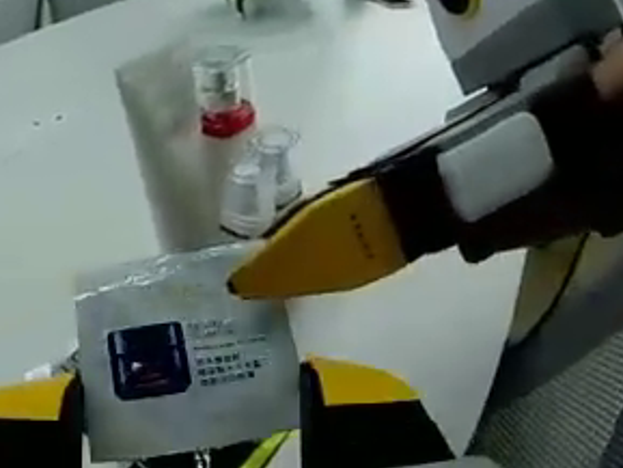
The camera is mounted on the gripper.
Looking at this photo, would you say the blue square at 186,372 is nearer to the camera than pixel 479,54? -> yes
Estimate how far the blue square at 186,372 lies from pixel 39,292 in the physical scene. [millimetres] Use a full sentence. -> Measured point to point, pixel 39,292 and the blue square at 186,372 are 269 millimetres apart.
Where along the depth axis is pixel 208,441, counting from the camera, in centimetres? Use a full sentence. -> Relative to the camera, pixel 208,441 sits at a depth of 11.6 centimetres.
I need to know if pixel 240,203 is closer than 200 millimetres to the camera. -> no
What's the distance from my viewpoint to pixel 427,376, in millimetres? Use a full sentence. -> The range from the camera to pixel 427,376 is 290 millimetres.
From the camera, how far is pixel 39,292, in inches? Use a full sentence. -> Pixel 39,292 is at a depth of 12.6 inches.
